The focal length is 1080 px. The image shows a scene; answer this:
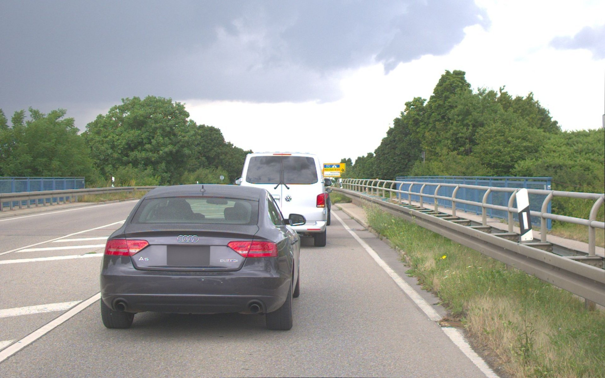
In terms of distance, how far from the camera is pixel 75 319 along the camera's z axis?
1115 centimetres

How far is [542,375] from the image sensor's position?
24.8ft

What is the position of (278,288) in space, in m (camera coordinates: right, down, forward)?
(-0.19, 0.91, 9.56)

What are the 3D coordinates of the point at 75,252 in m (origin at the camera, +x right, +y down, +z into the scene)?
(-4.18, 1.24, 20.04)

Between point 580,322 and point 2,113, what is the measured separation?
1999 inches

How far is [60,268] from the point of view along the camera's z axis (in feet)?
55.2

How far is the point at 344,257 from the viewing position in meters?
19.6

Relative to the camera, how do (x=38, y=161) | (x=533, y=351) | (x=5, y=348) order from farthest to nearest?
(x=38, y=161) → (x=5, y=348) → (x=533, y=351)

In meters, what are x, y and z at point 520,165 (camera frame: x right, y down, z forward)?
(11.85, -1.04, 58.29)

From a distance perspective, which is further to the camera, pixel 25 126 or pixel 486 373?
pixel 25 126

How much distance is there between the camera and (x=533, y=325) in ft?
31.1

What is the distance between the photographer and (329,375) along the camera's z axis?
8.27 m

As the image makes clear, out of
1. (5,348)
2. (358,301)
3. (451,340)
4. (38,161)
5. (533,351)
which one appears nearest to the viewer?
(533,351)

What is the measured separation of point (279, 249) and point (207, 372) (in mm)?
1662

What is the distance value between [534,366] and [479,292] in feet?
12.5

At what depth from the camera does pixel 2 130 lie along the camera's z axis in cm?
5530

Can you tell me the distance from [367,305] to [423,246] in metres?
6.07

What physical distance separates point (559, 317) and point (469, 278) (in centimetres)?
331

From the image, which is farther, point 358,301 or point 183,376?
point 358,301

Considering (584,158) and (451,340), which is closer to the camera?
(451,340)

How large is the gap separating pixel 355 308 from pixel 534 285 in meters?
2.31

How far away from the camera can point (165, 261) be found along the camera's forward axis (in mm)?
9555

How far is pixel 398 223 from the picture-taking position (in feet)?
84.0
